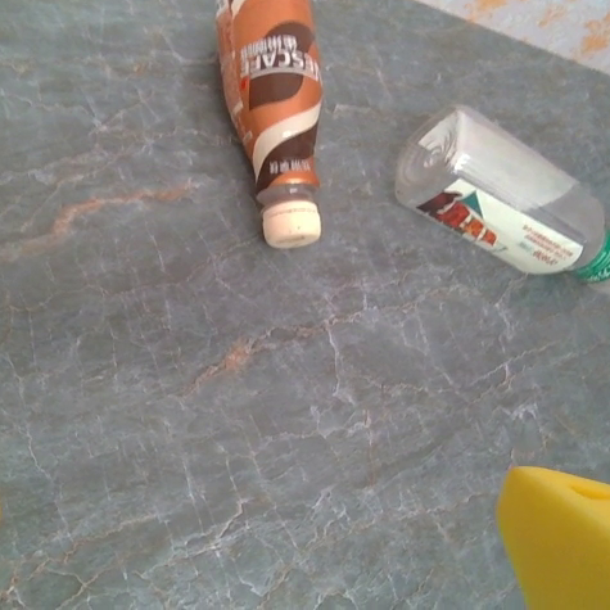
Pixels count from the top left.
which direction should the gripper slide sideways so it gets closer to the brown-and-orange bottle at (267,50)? right
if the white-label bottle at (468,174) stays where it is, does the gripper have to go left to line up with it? Nope
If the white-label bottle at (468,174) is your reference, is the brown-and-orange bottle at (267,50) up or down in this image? up
